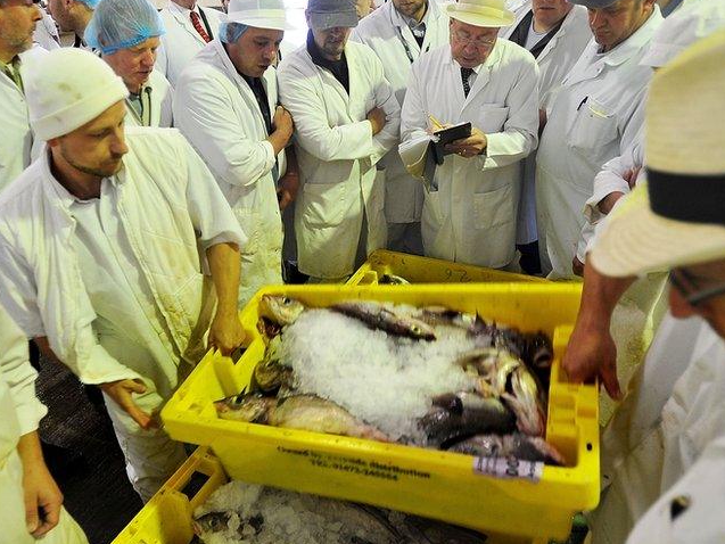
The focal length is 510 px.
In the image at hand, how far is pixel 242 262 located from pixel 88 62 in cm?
158

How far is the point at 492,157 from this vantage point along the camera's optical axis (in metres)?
3.05

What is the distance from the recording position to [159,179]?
193 centimetres

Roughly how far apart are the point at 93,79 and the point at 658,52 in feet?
7.31

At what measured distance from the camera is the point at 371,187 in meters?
3.59

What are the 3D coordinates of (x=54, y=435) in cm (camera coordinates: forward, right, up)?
(308, -200, -106)

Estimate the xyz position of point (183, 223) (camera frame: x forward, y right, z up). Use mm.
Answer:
(2026, -736, 199)

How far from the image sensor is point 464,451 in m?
1.53

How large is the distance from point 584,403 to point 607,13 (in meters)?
2.32

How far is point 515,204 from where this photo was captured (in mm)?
3486

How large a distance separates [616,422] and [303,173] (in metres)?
2.34

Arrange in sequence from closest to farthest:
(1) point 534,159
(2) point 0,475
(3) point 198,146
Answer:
1. (2) point 0,475
2. (3) point 198,146
3. (1) point 534,159

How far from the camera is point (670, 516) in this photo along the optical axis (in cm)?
91

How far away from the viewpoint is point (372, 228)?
147 inches

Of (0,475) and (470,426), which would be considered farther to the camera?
(470,426)

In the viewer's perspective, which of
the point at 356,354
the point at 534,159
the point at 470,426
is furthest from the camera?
the point at 534,159

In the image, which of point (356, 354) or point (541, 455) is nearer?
point (541, 455)

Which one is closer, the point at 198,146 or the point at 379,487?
the point at 379,487

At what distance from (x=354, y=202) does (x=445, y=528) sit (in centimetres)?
223

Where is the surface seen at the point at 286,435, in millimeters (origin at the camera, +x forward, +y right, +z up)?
(1471, -226, -476)

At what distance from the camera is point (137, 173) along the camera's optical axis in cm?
188

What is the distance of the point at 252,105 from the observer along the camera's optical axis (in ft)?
9.91

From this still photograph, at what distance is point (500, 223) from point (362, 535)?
2.20 meters
